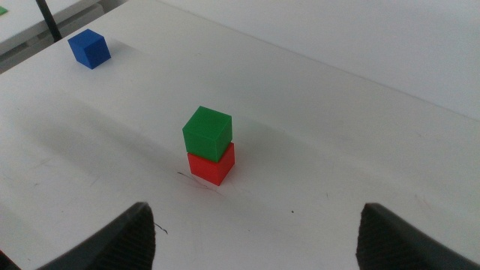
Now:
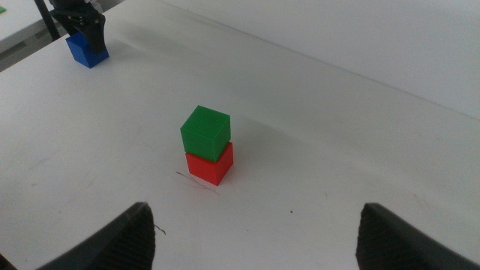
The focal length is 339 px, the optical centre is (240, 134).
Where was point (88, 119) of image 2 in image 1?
[90, 119]
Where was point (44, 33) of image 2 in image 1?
[46, 34]
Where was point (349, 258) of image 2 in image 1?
[349, 258]
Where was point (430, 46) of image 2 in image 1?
[431, 47]
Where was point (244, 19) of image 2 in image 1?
[245, 20]
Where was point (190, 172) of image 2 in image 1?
[192, 172]
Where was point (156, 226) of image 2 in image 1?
[157, 226]
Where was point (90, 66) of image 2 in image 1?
[92, 67]
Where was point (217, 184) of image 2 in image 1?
[218, 184]
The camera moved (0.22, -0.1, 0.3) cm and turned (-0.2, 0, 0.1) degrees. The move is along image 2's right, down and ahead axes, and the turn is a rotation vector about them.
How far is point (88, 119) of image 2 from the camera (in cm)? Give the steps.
In image 1: (90, 119)
Lens distortion: small
With the camera's turn undone = (90, 119) rotated by (0.2, 0, -0.1) degrees = (90, 118)
Shift in x = 90 - 88 = 2 px, too small to triangulate
Depth by eye ≈ 60.1 cm
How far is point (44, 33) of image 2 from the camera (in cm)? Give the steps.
In image 1: (46, 34)
Lens distortion: small
With the camera's turn undone = (46, 34) rotated by (0.2, 0, -0.1) degrees = (46, 33)
Shift in x = 46 - 44 = 2 px, too small to triangulate
Depth by eye ≈ 82.0 cm
